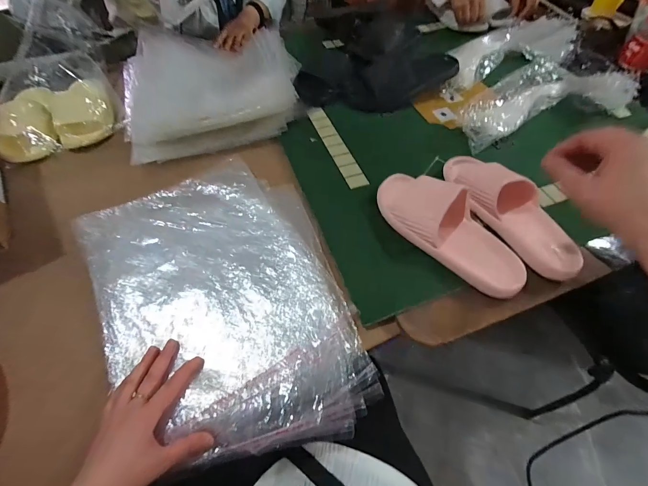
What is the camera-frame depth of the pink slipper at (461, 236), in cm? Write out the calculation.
Opposite edges: (385, 179), (526, 279)
True span across the view ≈ 26.9 cm
Span in the image = √((526 - 385)² + (279 - 179)²) = 173 px
Focal length ≈ 300 px
Depth = focal length × true span / span in the image = 300 × 26.9 / 173 = 46.6 cm
